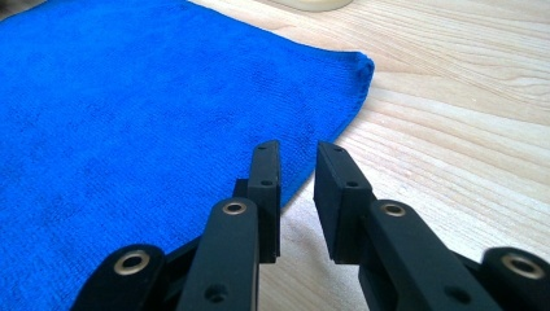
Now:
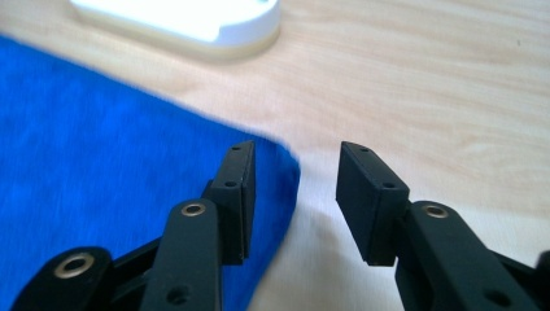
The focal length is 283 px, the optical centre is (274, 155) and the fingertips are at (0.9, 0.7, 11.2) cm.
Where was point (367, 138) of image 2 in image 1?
[427, 67]
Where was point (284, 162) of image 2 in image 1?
[362, 62]
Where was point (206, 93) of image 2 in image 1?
[296, 31]
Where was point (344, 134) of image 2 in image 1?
[407, 64]
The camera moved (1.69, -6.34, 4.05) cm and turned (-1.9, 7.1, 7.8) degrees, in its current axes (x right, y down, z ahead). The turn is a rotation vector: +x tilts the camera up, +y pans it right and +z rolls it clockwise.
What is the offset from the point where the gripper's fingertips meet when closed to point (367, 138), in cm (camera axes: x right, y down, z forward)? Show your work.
In image 1: (427, 67)
Lens distortion: small
Without the rotation = (427, 67) rotated by (1.9, -7.1, -7.8) degrees = (373, 45)
Parallax in y = 45 - 138 = -93 px
Pixels from centre = 45 - 155 = -110 px
Depth = (focal length * move down - pixels from centre * move ahead) / parallax = (283 * (-6.34) - (-110) * 4.05) / (-93) = (-1794.22 - (-445.5)) / (-93) = -1348.72 / (-93) = 14.5 cm
Right of the camera = (x - centre x) * depth / focal length = (367 - 274) * 14.5 / 283 = 4.8 cm
Down from the camera = (y - centre y) * depth / focal length = (138 - 155) * 14.5 / 283 = -0.9 cm
Offset = (right, down, depth) - fingertips = (4.8, -0.9, 14.5) - (0.9, 0.7, 11.2) = (3.9, -1.6, 3.3) cm
Would the fingertips close on that exact spot? no
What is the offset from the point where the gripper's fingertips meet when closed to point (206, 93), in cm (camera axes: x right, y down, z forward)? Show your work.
In image 1: (296, 31)
Lens distortion: small
Without the rotation = (296, 31) rotated by (1.9, -7.1, -7.8) degrees = (243, 20)
Parallax in y = 20 - 93 = -73 px
Pixels from centre = 20 - 155 = -135 px
Depth = (focal length * move down - pixels from centre * move ahead) / parallax = (283 * (-6.34) - (-135) * 4.05) / (-73) = (-1794.22 - (-546.75)) / (-73) = -1247.47 / (-73) = 17.1 cm
Right of the camera = (x - centre x) * depth / focal length = (206 - 274) * 17.1 / 283 = -4.1 cm
Down from the camera = (y - centre y) * depth / focal length = (93 - 155) * 17.1 / 283 = -3.7 cm
Offset = (right, down, depth) - fingertips = (-4.1, -3.7, 17.1) - (0.9, 0.7, 11.2) = (-5.0, -4.4, 5.9) cm
Would the fingertips close on that exact spot? no
